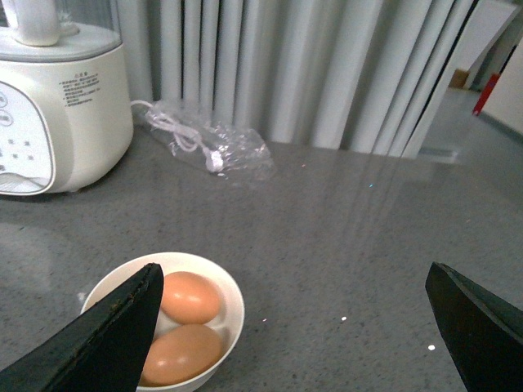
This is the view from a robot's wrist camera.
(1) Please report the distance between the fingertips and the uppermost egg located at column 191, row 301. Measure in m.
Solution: That's about 0.189 meters.
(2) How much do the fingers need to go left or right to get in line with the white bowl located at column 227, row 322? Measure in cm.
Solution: Roughly 3.7 centimeters to the left.
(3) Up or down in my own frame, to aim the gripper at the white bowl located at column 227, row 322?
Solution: For pointing at the white bowl located at column 227, row 322, the required vertical shift in gripper coordinates is down.
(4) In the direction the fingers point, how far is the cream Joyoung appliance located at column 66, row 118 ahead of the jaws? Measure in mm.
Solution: 267 millimeters along the approach axis.
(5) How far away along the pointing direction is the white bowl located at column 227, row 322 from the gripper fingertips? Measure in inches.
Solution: Roughly 4.2 inches ahead of the tips.
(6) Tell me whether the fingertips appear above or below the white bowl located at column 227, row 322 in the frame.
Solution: The fingertips appear above the white bowl located at column 227, row 322 in the frame.
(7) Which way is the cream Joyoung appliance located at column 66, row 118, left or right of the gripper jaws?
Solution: Left, judging by the image.
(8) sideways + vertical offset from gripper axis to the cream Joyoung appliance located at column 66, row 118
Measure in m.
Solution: Move 0.219 meters to the left and 0.027 meters down.
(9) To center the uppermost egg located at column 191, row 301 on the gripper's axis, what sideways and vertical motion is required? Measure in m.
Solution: The in-plane displacement from the gripper axis to the uppermost egg located at column 191, row 301 amounts to 0.067 meters to the left and 0.136 meters down.
